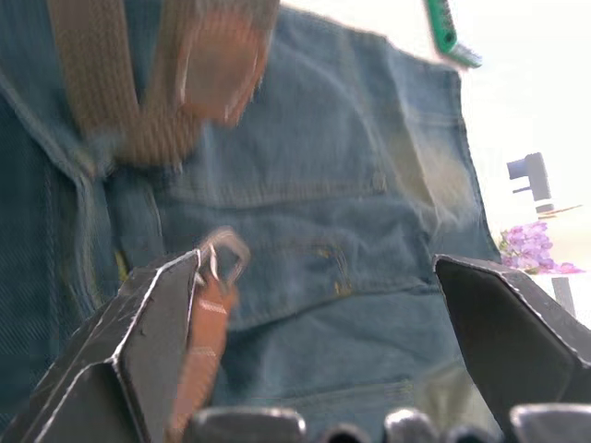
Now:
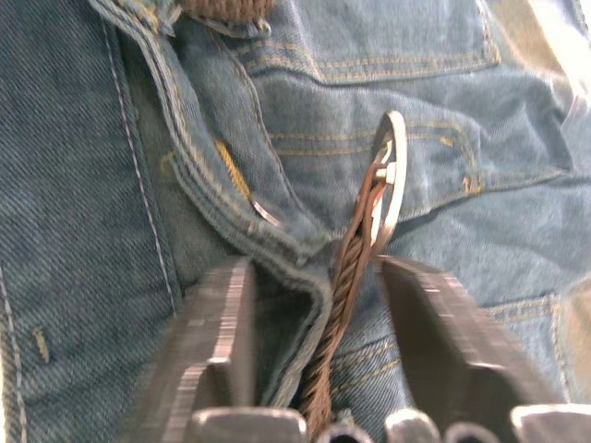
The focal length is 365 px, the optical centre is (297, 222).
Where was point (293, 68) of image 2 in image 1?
[199, 195]
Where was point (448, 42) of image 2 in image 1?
[343, 172]
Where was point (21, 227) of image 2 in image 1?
out of view
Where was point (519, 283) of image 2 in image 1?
[375, 370]
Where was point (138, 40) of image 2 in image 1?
[75, 182]
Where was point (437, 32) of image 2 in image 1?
[333, 164]
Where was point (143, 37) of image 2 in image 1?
[80, 181]
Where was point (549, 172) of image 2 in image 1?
[411, 281]
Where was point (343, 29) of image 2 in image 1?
[250, 162]
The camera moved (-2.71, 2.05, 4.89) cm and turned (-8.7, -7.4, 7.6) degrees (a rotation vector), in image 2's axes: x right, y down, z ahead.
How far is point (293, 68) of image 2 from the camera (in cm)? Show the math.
Match in image 1: (199, 195)
Lens distortion: small
Corrected for the turn = (199, 195) rotated by (8.7, 7.4, -7.6) degrees = (240, 150)
Shift in y = 150 - 68 = 82 px
Pixels from centre = 150 - 222 = -72 px
Depth = (focal length * move down - pixels from centre * move ahead) / shift = (365 * 2.05 - (-72) * 4.89) / 82 = (748.25 - (-352.08)) / 82 = 1100.33 / 82 = 13.4 cm
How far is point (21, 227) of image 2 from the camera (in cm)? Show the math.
Match in image 1: out of view, so can't triangulate
Estimated depth ~ 8.7 cm
